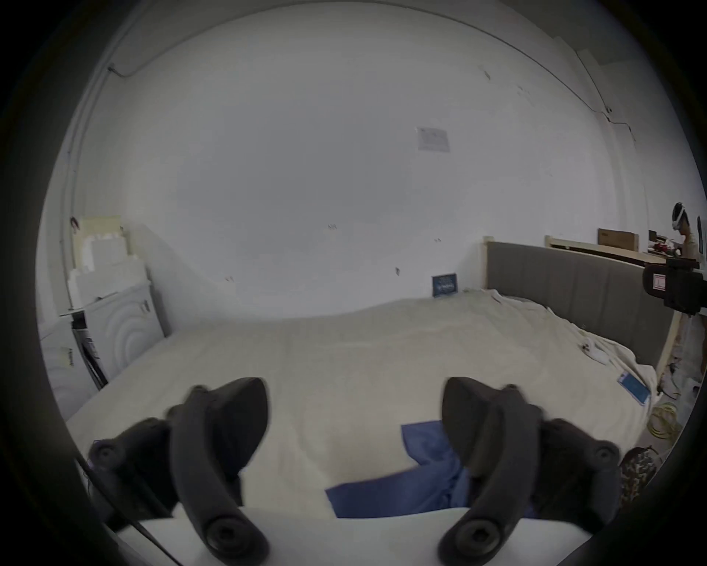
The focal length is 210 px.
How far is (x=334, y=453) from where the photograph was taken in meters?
0.330

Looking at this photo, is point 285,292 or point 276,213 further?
point 285,292

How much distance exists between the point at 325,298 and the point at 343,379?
2.096 feet

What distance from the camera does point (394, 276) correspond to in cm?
118.1

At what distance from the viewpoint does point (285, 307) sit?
45.08 inches

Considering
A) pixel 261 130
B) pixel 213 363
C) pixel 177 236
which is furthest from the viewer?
pixel 177 236

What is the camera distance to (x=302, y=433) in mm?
381

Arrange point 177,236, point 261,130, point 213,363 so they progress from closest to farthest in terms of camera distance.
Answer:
1. point 213,363
2. point 261,130
3. point 177,236

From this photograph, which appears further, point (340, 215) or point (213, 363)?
point (340, 215)

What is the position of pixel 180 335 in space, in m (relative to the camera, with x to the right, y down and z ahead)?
(-1.000, 0.298, 0.911)

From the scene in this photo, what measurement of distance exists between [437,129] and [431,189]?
0.426 m

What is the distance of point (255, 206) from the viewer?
3.313 feet

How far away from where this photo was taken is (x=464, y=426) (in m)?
0.067

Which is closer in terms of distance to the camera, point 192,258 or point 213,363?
point 213,363

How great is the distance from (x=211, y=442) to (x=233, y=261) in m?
1.215

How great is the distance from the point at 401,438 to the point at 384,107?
150.1cm

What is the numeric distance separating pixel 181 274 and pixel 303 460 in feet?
4.247

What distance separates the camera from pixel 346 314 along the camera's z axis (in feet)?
3.562

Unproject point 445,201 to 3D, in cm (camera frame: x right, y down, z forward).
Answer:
(54.6, -49.4, 112.0)

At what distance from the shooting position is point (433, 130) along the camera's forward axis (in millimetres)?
1008

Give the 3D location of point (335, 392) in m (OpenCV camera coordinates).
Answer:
(-0.050, 0.295, 0.513)

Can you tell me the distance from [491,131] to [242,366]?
202.1 centimetres

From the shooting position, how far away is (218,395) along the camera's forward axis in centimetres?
6.4
